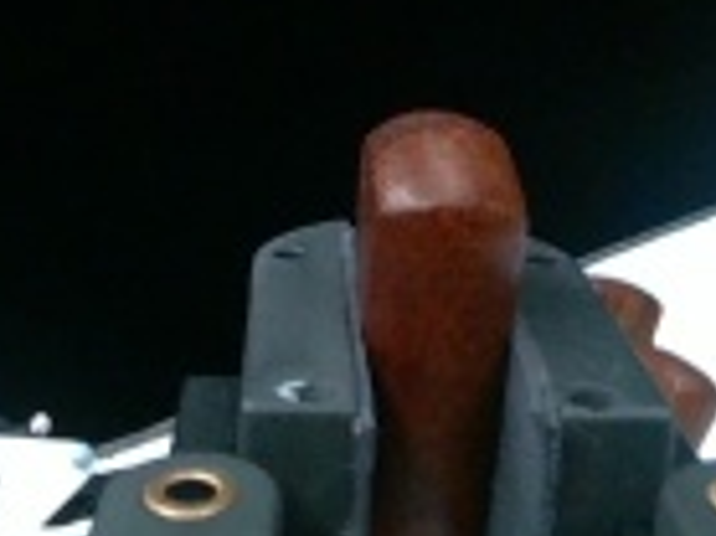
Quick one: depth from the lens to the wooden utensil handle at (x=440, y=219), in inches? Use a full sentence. Relative to the camera, the wooden utensil handle at (x=440, y=219) sits at a depth of 3.3in.
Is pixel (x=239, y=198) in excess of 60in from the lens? no
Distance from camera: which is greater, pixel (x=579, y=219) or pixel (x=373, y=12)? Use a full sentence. Of the pair pixel (x=579, y=219) and pixel (x=373, y=12), the one farther out is pixel (x=579, y=219).
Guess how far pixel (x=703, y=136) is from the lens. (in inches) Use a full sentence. The depth of pixel (x=703, y=136) is 50.3in.
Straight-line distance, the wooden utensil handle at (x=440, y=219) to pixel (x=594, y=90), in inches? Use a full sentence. The actual distance between the wooden utensil handle at (x=440, y=219) and pixel (x=594, y=90) is close to 45.3in.
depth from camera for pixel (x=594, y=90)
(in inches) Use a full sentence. Looking through the camera, pixel (x=594, y=90) is about 47.0in away.
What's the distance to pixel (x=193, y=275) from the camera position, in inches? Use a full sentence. Measured from the camera, pixel (x=193, y=275) is 45.1in away.
